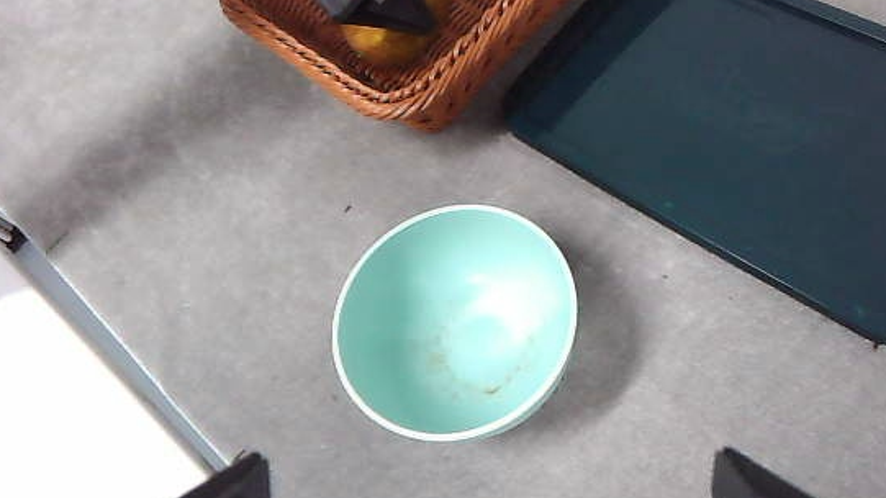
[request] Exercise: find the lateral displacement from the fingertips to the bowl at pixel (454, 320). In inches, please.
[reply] Just about 0.8 inches left.
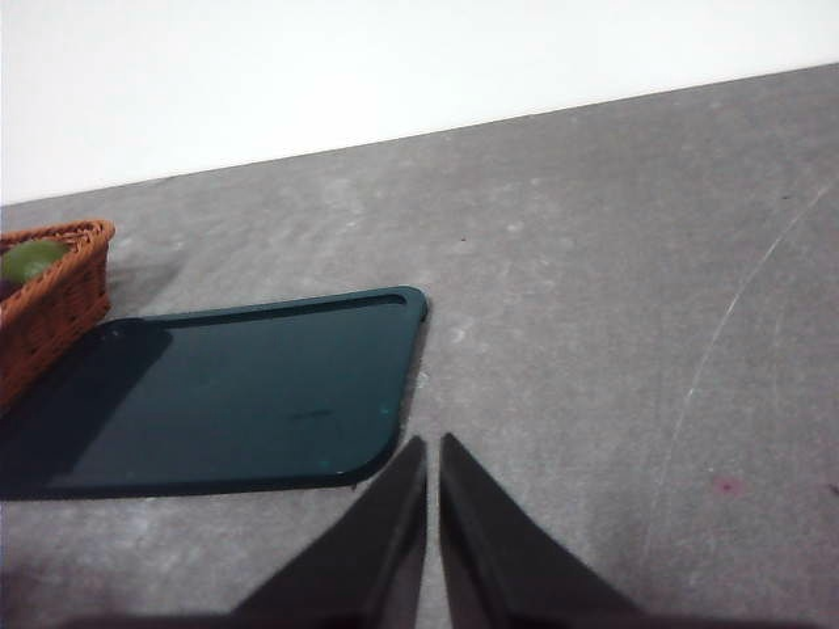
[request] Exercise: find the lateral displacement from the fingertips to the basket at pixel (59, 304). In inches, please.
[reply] Just about 10.5 inches left.
